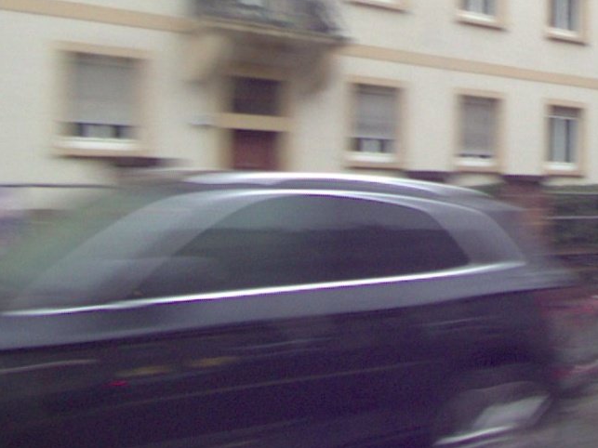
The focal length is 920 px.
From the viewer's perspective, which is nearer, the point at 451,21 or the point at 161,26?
the point at 161,26

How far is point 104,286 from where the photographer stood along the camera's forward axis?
12.2ft

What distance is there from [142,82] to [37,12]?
6.01 feet

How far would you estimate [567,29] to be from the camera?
20687 millimetres

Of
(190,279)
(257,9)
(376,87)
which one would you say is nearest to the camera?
(190,279)

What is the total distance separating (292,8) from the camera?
16.0 metres

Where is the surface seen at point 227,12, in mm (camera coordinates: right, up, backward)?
(-1113, 3271, -15050)

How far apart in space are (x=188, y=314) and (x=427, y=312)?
48.0 inches

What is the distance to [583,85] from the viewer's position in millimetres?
20757

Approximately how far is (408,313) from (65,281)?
1.52m

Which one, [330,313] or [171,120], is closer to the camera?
[330,313]

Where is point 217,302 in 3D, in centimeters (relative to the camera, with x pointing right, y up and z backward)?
(-33, -31, -394)

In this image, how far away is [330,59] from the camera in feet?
53.1

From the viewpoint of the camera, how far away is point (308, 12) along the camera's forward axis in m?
16.3

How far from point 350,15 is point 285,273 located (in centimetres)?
1375

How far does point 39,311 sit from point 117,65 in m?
12.0

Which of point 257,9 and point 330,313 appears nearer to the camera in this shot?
point 330,313

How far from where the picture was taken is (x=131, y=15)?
15054mm

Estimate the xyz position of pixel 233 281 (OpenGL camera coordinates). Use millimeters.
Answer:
(-266, -232, -4030)

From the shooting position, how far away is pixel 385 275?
4.39m

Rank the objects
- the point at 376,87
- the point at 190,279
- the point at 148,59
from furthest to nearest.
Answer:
the point at 376,87 > the point at 148,59 > the point at 190,279

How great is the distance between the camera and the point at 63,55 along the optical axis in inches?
571

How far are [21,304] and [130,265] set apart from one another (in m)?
0.42
